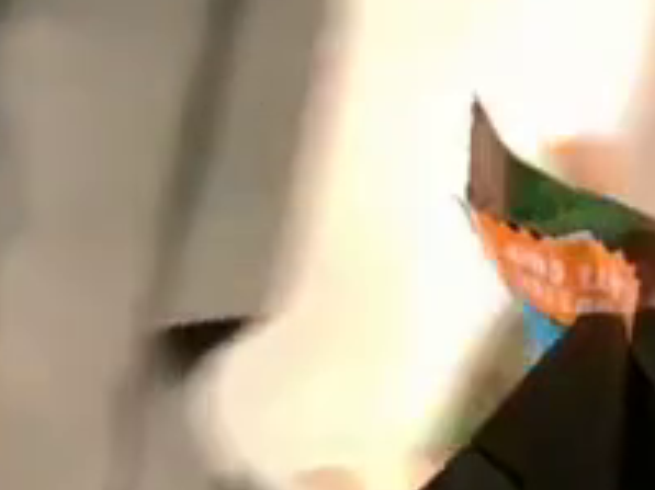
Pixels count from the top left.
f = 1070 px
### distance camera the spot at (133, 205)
2.41 m

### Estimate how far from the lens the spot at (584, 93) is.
0.26 m

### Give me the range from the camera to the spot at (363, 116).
0.35 m

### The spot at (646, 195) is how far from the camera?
0.26 m

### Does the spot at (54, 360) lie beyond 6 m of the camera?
nope

